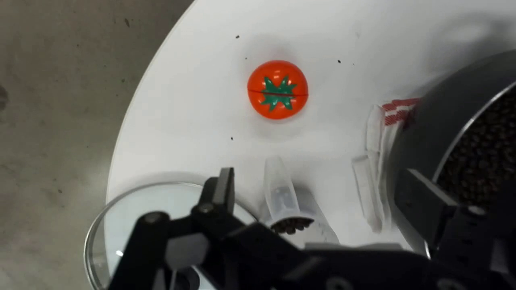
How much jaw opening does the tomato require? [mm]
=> 58
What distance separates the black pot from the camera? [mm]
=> 239
